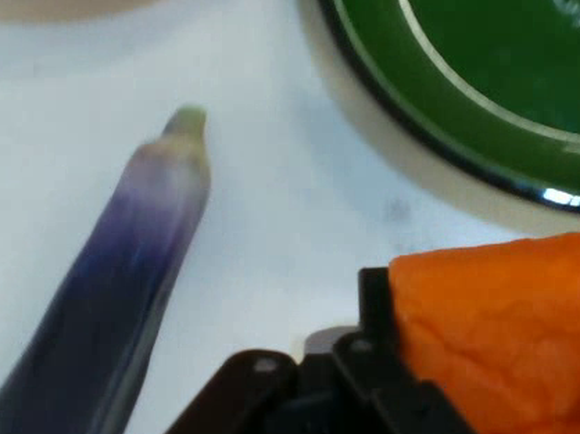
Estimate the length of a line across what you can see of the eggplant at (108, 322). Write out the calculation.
Real size ≈ 3.8 cm
Edge pixels: (54, 293), (153, 347)
Size in the image = √((153 − 54)² + (347 − 293)²) = 113 px
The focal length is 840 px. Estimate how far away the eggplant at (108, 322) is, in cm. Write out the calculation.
Depth = focal length × real size ÷ size in the image = 840 × 3.8 ÷ 113 = 28.2 cm
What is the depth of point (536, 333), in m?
0.150
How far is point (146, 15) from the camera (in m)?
0.328
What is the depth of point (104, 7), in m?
0.330
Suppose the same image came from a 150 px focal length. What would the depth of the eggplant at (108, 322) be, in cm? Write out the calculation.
Depth = focal length × real size ÷ size in the image = 150 × 3.8 ÷ 113 = 5.0 cm
